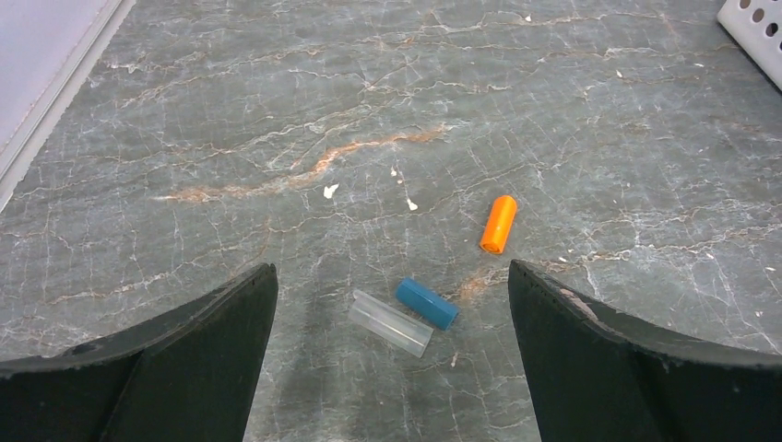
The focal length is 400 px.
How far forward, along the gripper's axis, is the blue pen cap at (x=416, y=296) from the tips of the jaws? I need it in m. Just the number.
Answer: 0.013
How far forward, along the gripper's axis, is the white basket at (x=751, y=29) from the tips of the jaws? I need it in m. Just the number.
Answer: 0.193
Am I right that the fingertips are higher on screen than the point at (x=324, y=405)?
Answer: yes
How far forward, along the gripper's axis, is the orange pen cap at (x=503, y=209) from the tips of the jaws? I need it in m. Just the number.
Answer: 0.059
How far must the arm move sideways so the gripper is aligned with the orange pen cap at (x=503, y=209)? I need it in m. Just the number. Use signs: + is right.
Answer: 0.059
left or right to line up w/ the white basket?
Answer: right
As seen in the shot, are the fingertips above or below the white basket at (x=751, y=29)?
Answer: below
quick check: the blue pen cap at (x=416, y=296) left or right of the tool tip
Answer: right
